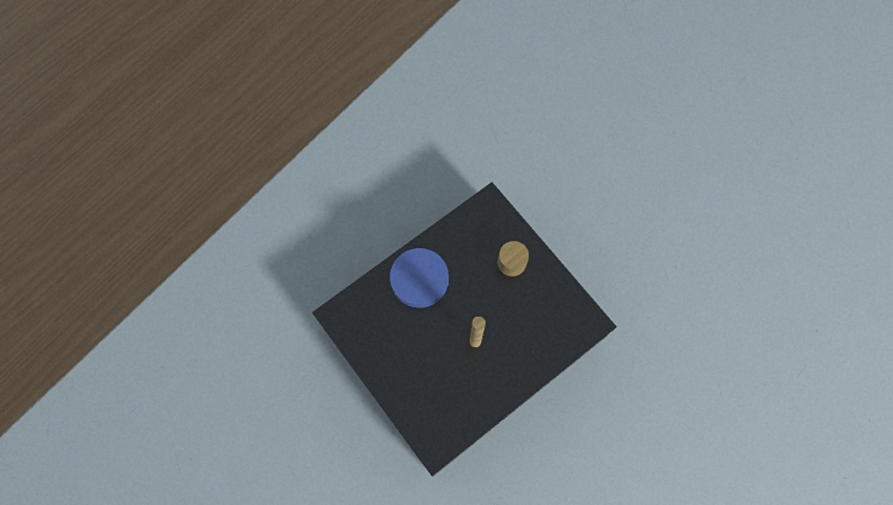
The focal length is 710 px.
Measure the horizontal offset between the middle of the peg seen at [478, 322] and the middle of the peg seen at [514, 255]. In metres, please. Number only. 0.06
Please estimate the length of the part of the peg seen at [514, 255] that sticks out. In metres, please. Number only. 0.02
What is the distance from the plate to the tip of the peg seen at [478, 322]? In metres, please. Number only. 0.06
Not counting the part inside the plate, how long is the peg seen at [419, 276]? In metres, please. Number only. 0.01
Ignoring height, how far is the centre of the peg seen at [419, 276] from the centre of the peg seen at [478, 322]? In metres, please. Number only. 0.06
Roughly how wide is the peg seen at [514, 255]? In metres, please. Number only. 0.02
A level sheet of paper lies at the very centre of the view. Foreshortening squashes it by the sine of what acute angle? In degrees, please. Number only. 72
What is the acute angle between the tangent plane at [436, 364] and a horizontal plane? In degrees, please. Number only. 0
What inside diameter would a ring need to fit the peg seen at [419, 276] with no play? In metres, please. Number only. 0.04
